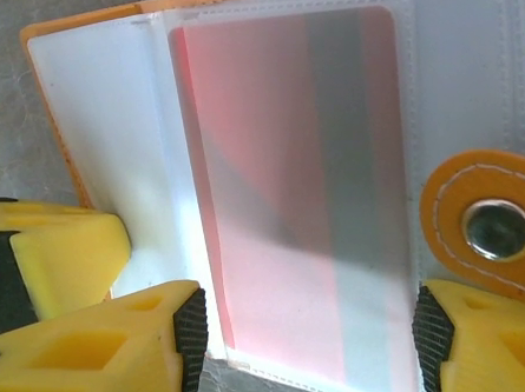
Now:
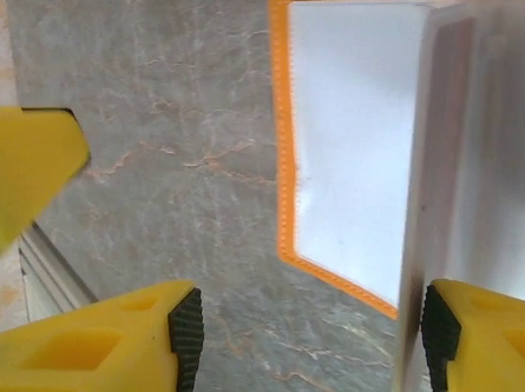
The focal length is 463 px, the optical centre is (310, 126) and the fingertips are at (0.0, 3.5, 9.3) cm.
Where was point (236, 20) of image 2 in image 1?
[5, 63]
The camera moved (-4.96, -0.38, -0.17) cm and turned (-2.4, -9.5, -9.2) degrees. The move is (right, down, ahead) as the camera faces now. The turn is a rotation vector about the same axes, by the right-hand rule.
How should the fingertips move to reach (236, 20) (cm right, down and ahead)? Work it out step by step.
In image 1: (5, 63)
Lens distortion: small
Without the rotation = (5, 63) rotated by (2.4, 9.5, 9.2) degrees = (117, 11)
Disparity in x = 117 - 236 = -119 px
Pixels from centre = 117 - 310 = -193 px
Depth = (focal length * move right - pixels from centre * move ahead) / disparity = (463 * (-4.96) - (-193) * (-0.17)) / (-119) = (-2296.48 - 32.81) / (-119) = -2329.29 / (-119) = 19.6 cm
Right of the camera = (x - centre x) * depth / focal length = (236 - 310) * 19.6 / 463 = -3.1 cm
Down from the camera = (y - centre y) * depth / focal length = (20 - 126) * 19.6 / 463 = -4.5 cm
From the fingertips = (right, down, depth) - fingertips = (-3.1, -4.5, 19.6) - (0.0, 3.5, 9.3) = (-3.1, -8.0, 10.3) cm
Is that point where the fingertips would close? no
